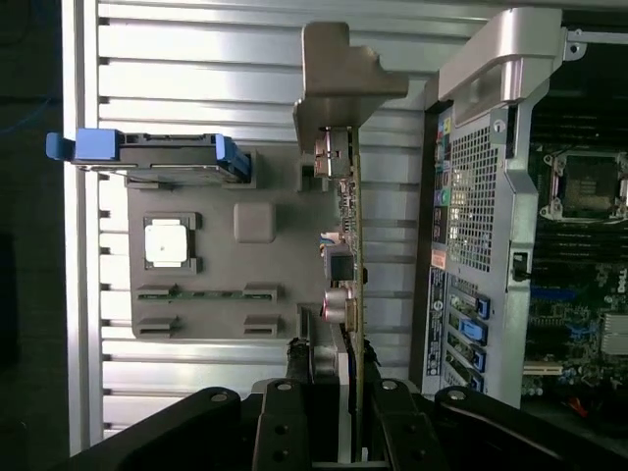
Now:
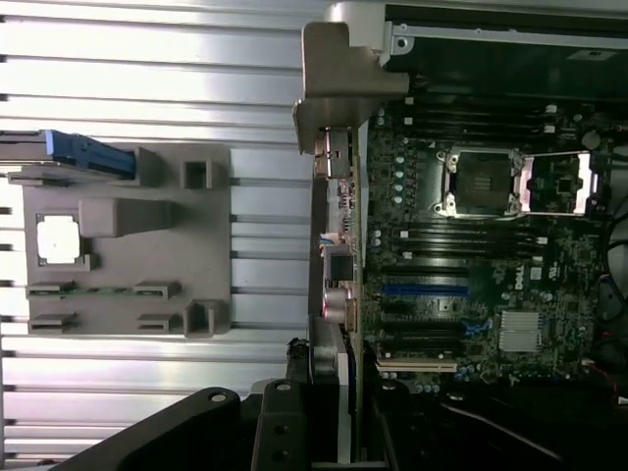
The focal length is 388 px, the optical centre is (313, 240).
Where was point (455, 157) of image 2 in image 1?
[563, 161]
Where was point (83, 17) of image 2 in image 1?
[190, 19]
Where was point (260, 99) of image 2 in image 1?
hidden
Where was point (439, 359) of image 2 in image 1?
[544, 362]
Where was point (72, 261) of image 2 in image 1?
[178, 265]
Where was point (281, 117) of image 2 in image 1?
[386, 120]
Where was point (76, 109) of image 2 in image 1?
[180, 111]
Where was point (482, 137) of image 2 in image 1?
[589, 141]
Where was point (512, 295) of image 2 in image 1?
[615, 298]
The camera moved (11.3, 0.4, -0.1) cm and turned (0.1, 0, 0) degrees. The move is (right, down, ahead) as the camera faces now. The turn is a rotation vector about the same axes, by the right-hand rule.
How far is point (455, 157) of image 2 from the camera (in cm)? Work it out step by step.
In image 1: (563, 161)
Lens distortion: small
Without the rotation = (563, 161) rotated by (-0.1, 0, 0) degrees = (563, 162)
Shift in x = 563 - 455 = 108 px
Pixels from centre = 563 - 313 = 250 px
Depth = (focal length × move right - pixels from centre × move ahead) / shift = (388 × 11.3 - 250 × (-0.1)) / 108 = (4384.4 - (-25)) / 108 = 4409.4 / 108 = 40.8 cm
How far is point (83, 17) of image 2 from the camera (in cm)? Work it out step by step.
In image 1: (190, 19)
Lens distortion: small
Without the rotation = (190, 19) rotated by (-0.1, 0, 0) degrees = (190, 20)
Shift in x = 190 - 83 = 107 px
Pixels from centre = 190 - 313 = -123 px
Depth = (focal length × move right - pixels from centre × move ahead) / shift = (388 × 11.3 - (-123) × (-0.1)) / 107 = (4384.4 - 12.3) / 107 = 4372.1 / 107 = 40.9 cm
